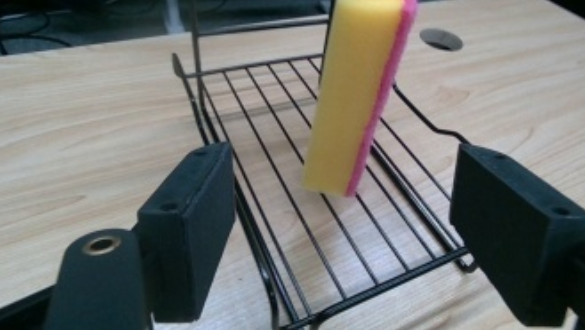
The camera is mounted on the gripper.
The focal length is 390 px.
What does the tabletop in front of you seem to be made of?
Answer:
Light wood or wood-look laminate
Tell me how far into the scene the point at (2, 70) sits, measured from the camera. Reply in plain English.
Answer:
The camera's distance to the point at (2, 70) comes out to 31.4cm.
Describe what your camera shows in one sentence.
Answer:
A yellow and pink sponge stands upright on a black wire rack on a light wooden table, with two dark gripper fingers on either side in the foreground.
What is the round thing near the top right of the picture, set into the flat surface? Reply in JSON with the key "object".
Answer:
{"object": "round hole or grommet in the tabletop"}
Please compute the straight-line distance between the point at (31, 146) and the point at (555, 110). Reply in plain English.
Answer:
Between the point at (31, 146) and the point at (555, 110), the distance is 43.0cm.
